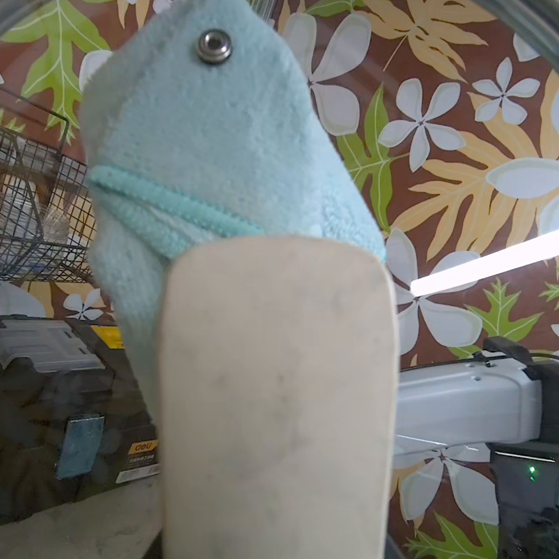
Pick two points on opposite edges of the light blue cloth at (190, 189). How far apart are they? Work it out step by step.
Real size ≈ 6.5 cm
Edge pixels: (97, 235), (320, 126)
Size in pixels = sqrt((320 - 97)^2 + (235 - 126)^2) = 248 px
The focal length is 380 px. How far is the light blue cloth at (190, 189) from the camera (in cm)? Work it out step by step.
Distance = focal length * real size / size in pixels = 380 * 6.5 / 248 = 10.0 cm
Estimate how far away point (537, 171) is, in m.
0.621
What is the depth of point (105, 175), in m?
0.095
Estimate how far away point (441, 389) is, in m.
0.324
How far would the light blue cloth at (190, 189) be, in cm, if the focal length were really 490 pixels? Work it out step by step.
Distance = focal length * real size / size in pixels = 490 * 6.5 / 248 = 12.8 cm
